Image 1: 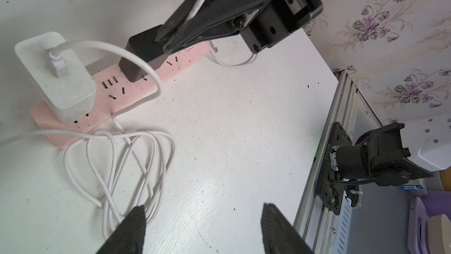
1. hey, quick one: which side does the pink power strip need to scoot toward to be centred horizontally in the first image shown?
right
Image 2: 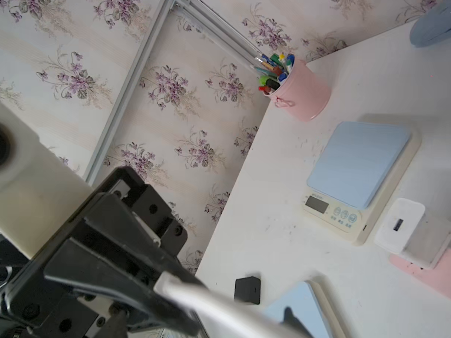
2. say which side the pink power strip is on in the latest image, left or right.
right
